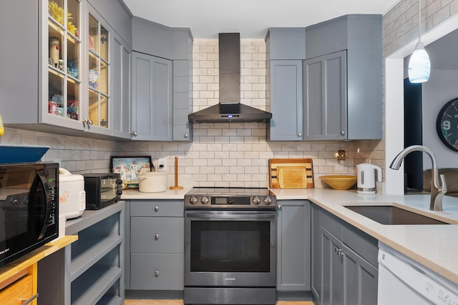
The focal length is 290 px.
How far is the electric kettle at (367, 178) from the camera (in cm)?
259.4
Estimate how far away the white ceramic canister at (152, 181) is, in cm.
265.4
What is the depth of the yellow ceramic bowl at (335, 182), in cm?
289.3
